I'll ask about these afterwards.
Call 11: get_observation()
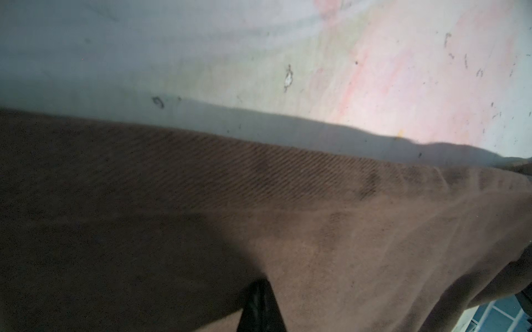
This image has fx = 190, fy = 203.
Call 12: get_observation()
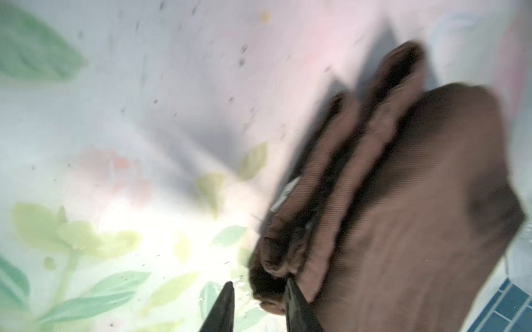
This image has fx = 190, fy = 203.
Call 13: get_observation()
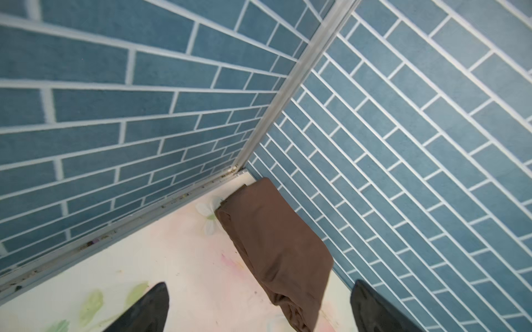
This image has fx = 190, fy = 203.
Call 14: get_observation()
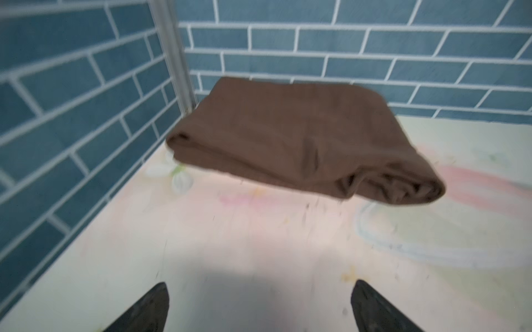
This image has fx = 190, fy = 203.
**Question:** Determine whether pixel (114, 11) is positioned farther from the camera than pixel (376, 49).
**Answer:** No.

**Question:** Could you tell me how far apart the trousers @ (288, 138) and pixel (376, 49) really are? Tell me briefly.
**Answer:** distance from the trousers @ (288, 138) to pixel (376, 49) is roughly 26.0 centimeters

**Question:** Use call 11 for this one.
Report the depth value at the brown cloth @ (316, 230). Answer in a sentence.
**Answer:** Looking through the camera, the brown cloth @ (316, 230) is about 9.2 centimeters away.

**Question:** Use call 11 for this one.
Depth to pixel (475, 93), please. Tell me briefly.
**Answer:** The depth of pixel (475, 93) is 14.2 centimeters.

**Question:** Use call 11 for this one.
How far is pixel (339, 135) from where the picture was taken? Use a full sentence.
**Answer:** The distance from the camera to pixel (339, 135) comes out to 9.4 centimeters.

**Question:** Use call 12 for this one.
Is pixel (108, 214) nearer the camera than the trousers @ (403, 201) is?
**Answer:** Yes.

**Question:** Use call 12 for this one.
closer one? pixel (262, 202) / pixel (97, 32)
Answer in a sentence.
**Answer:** Of pixel (262, 202) and pixel (97, 32), the shallower in depth is pixel (97, 32).

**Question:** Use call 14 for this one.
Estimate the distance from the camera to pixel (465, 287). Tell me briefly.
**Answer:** The image puts pixel (465, 287) at a depth of 16.7 centimeters.

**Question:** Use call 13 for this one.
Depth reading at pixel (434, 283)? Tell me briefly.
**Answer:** The depth of pixel (434, 283) is 48.3 centimeters.

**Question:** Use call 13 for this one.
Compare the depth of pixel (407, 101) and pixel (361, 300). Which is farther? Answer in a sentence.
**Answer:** In terms of distance to the camera, between pixel (407, 101) and pixel (361, 300) the larger belongs to pixel (407, 101).

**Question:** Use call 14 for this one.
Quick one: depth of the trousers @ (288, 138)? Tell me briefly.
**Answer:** The trousers @ (288, 138) are at a depth of 26.4 centimeters.

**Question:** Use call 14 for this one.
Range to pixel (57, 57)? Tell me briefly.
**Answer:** The depth of pixel (57, 57) is 21.2 centimeters.

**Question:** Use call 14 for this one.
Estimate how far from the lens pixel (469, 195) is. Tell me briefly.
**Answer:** The image puts pixel (469, 195) at a depth of 23.8 centimeters.

